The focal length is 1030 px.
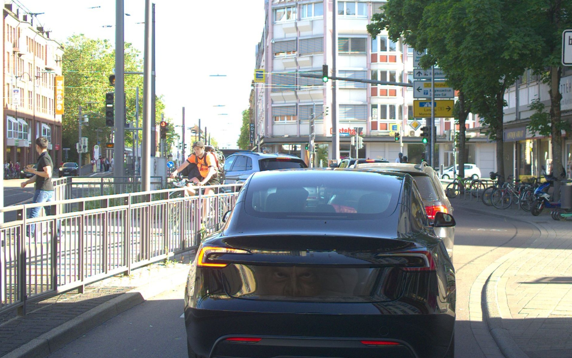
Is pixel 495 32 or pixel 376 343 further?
pixel 495 32

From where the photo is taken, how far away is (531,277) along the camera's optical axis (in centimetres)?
1333

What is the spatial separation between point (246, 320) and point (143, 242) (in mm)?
5816

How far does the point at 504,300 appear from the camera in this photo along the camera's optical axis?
36.6 ft

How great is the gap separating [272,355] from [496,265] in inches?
359

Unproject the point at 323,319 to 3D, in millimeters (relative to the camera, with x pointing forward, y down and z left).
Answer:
(6400, 864, -234)

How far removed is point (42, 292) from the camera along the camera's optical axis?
921 cm

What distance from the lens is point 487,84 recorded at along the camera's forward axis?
1297 inches

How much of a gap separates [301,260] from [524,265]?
9.12 m

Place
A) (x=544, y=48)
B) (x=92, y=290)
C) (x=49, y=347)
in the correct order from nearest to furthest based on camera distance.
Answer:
(x=49, y=347) → (x=92, y=290) → (x=544, y=48)

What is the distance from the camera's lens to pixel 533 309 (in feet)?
34.7

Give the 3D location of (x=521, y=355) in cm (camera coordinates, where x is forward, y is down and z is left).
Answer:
(809, 137, -185)

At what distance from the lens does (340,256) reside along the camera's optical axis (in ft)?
21.0

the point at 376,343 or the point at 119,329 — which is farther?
the point at 119,329

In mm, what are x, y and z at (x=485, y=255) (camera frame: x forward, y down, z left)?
(16287, 1199, -3138)

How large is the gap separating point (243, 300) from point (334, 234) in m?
0.69

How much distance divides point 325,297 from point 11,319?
3.66 meters

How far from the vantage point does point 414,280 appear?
632cm

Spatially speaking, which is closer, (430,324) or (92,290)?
(430,324)

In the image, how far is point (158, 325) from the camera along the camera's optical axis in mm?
9449

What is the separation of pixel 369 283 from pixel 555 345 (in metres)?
2.75

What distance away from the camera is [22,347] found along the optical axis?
764cm

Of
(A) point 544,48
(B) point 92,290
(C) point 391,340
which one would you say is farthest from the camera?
(A) point 544,48
